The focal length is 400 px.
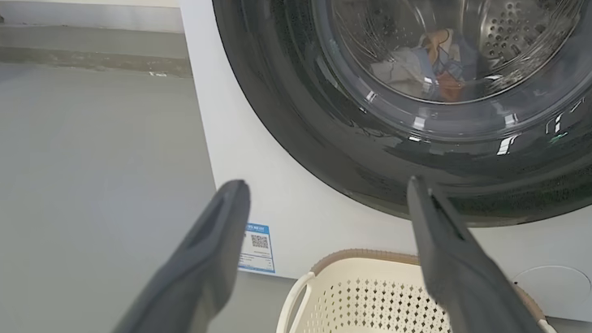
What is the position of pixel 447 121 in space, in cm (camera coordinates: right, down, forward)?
(16.6, -4.8, 42.0)

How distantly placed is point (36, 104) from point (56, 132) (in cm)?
22.7

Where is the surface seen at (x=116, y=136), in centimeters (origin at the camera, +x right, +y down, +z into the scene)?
(-45.0, -7.8, 103.5)

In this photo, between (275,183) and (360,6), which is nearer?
(360,6)

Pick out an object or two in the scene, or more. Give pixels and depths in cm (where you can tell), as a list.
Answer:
- clothes (434, 68)
- washing machine door (276, 41): 38.0 cm

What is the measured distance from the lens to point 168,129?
1058mm

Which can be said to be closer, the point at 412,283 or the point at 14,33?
the point at 412,283

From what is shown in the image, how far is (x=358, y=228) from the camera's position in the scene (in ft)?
1.742

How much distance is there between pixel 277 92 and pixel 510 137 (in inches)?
9.60

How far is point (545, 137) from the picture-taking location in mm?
358

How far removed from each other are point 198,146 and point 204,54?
1.816ft

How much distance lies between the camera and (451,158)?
40.0cm

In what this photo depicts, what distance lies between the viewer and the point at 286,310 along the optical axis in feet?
1.459

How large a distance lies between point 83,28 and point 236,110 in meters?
1.216

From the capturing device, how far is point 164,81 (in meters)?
1.263

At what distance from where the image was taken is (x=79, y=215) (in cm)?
81.4

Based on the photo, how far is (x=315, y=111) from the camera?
41.2 cm

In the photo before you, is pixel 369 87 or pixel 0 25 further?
pixel 0 25
